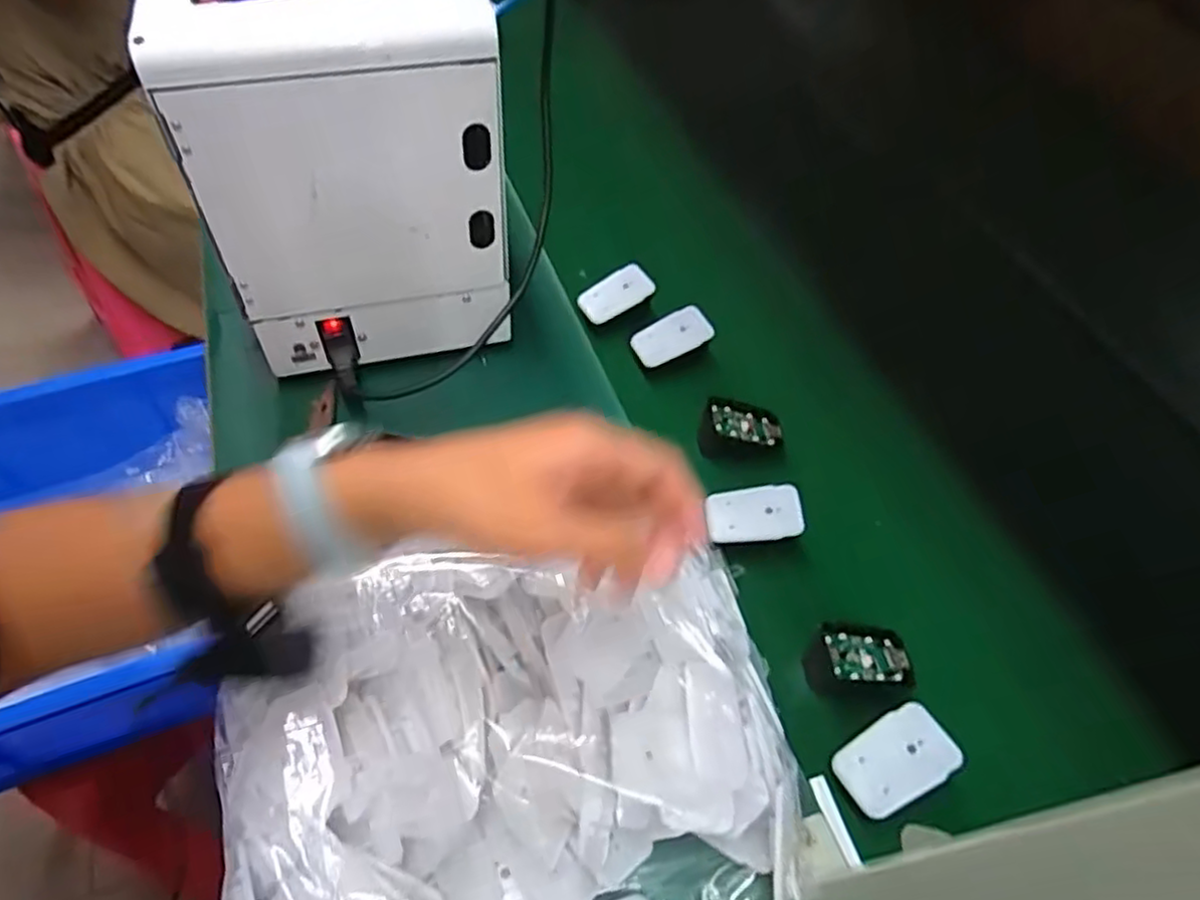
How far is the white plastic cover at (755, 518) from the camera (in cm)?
51.7
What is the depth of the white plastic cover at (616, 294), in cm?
65.5
